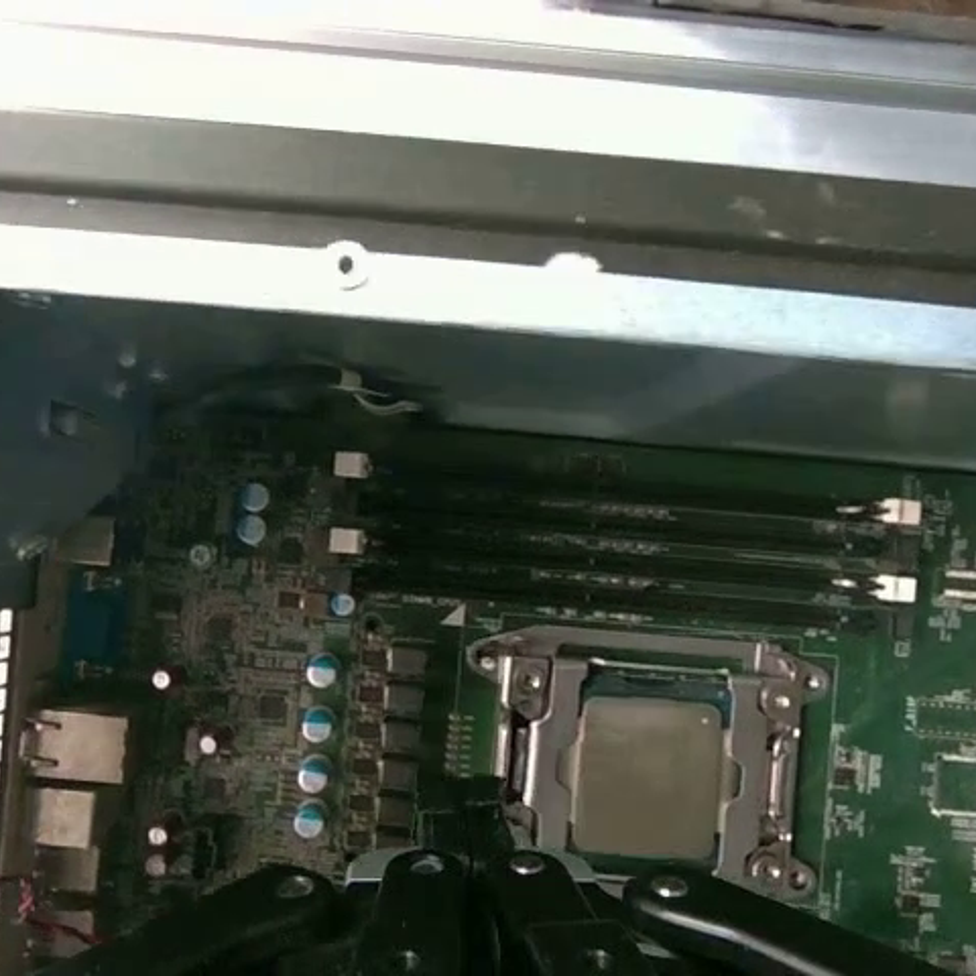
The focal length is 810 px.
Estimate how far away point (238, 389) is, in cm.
17.5
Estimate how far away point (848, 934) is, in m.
0.10
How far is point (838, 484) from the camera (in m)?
0.23
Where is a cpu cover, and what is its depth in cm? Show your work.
Position in the image: (643, 659)
Edge pixels: (495, 746), (797, 772)
Size in the image = √((797 - 495)² + (772 - 746)²) = 303 px
Actual size ≈ 8.4 cm
Depth = focal length · actual size / size in the image = 810 · 8.4 / 303 = 22.5 cm
